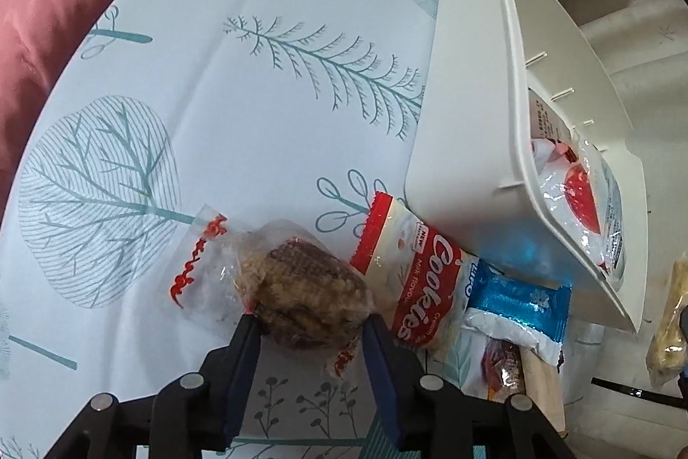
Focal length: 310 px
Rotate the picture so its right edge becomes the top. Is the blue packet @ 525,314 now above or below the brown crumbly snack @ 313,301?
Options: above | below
above
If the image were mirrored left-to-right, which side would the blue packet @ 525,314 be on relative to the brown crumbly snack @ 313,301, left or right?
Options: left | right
left
